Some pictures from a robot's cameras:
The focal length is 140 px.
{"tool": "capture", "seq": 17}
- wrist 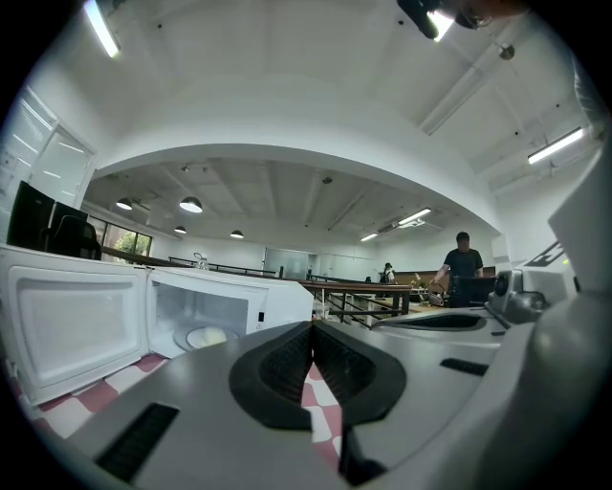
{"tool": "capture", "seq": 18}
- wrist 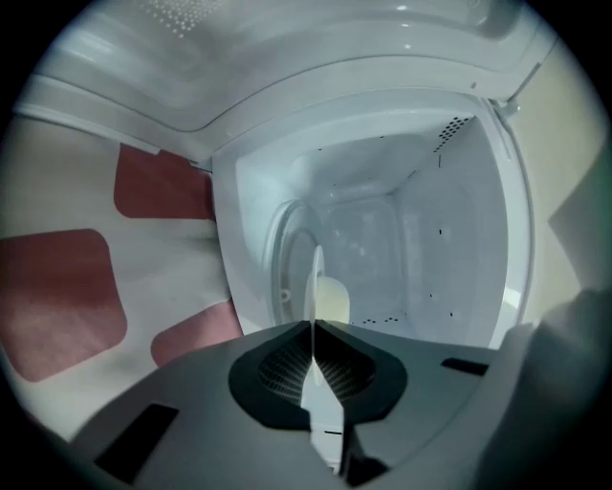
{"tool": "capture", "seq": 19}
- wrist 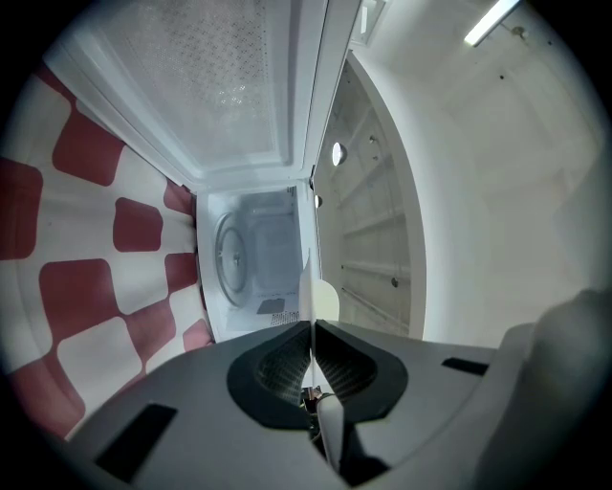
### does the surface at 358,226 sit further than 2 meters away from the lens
Yes

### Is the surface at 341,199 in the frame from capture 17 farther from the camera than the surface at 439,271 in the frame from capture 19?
Yes

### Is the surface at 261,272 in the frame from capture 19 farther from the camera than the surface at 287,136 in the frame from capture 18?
Yes

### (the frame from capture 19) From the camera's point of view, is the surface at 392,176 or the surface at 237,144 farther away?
The surface at 392,176

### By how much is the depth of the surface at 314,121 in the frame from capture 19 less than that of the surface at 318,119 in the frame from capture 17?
1.12 meters

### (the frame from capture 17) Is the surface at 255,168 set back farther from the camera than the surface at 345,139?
Yes

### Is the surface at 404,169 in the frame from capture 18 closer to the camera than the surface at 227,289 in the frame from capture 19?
Yes

